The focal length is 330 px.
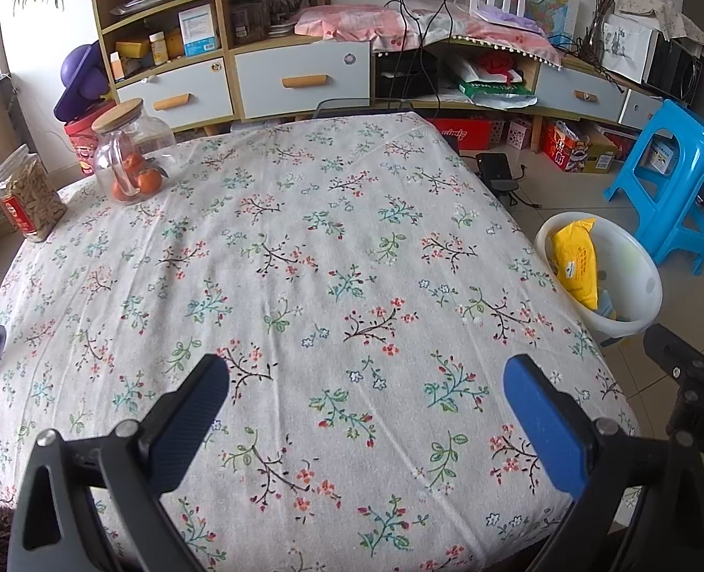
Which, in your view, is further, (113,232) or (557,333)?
(113,232)

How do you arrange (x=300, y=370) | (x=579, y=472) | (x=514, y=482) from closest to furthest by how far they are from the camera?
(x=579, y=472)
(x=514, y=482)
(x=300, y=370)

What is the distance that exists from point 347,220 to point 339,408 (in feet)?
0.65

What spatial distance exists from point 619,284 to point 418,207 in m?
0.32

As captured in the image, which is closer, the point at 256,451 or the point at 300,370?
the point at 256,451

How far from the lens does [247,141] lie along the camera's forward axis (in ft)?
1.51

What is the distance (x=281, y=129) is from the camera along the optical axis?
0.48 meters

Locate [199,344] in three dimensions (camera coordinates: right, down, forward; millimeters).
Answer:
(-127, 50, 252)

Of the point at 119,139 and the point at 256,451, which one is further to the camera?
the point at 119,139

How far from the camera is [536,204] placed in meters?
0.85

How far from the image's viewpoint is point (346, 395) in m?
0.23

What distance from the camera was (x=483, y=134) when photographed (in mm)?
997

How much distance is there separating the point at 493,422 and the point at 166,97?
1.03 meters

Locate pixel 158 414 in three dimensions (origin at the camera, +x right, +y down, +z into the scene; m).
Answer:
(-0.051, 0.034, 0.071)

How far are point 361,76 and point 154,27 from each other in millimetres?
681

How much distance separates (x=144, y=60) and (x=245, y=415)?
1042mm

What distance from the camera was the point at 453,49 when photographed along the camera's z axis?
2.806 ft

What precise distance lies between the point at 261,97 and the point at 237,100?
7.2cm

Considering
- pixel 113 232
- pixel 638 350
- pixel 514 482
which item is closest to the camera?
pixel 514 482

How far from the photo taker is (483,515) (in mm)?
159

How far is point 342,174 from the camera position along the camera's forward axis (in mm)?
397

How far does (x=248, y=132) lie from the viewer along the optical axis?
0.48 metres

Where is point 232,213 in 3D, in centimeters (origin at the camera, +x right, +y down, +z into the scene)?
(-13.8, -8.2, 35.7)
